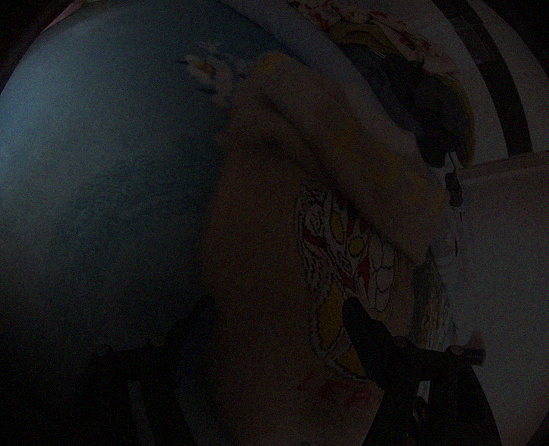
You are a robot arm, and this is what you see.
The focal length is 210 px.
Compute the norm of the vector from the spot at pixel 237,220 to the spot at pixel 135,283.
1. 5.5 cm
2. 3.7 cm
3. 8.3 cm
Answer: 3. 8.3 cm
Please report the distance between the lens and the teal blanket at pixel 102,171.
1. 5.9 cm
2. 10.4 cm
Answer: 2. 10.4 cm
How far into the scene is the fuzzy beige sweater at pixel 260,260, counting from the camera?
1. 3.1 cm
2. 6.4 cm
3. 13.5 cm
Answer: 3. 13.5 cm
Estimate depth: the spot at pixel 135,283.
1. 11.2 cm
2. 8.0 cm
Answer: 1. 11.2 cm
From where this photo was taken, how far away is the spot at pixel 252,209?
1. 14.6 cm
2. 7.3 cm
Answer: 1. 14.6 cm
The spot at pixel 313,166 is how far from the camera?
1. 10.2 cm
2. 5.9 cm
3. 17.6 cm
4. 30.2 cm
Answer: 3. 17.6 cm
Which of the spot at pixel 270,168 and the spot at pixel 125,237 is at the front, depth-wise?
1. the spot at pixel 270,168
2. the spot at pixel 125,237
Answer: 2. the spot at pixel 125,237
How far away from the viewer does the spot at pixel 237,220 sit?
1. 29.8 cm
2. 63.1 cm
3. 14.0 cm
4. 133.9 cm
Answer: 3. 14.0 cm
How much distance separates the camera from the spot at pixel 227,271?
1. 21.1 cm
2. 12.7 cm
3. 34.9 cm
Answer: 2. 12.7 cm
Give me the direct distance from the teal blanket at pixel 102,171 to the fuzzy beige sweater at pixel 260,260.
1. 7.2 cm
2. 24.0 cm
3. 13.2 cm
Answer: 3. 13.2 cm
